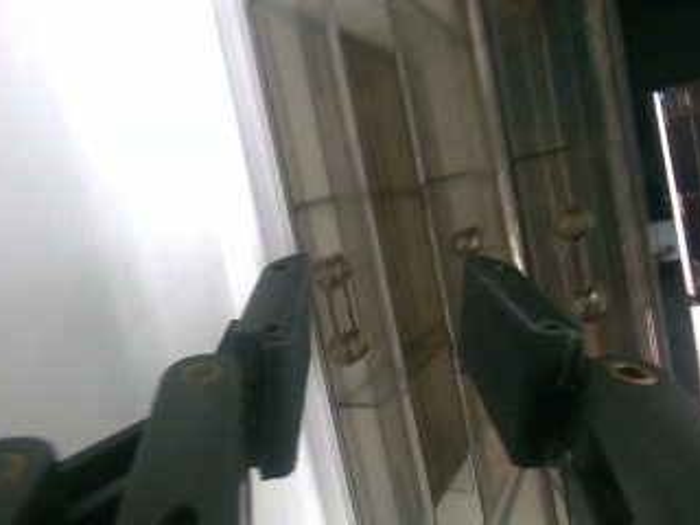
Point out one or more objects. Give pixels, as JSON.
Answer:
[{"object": "drawer handle", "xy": [342, 313]}]

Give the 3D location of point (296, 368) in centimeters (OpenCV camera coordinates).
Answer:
(-0.9, 1.7, 7.5)

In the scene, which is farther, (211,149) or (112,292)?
(211,149)

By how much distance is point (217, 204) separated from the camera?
0.14m

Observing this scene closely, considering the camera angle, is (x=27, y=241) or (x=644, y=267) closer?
(x=27, y=241)

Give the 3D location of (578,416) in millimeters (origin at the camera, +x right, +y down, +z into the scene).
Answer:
(33, 23, 70)

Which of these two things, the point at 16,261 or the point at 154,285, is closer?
the point at 16,261

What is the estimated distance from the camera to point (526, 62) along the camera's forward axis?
6.01 inches

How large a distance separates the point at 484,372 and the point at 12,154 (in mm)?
101

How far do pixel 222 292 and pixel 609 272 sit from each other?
0.383 ft

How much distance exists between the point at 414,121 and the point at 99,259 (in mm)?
112

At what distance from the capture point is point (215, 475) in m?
0.05

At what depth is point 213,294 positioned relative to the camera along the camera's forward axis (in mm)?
133

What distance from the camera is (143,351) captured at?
4.40 inches

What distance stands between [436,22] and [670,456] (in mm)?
151

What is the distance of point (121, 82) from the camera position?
0.378ft

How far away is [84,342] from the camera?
0.10m

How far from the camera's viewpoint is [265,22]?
6.35 inches
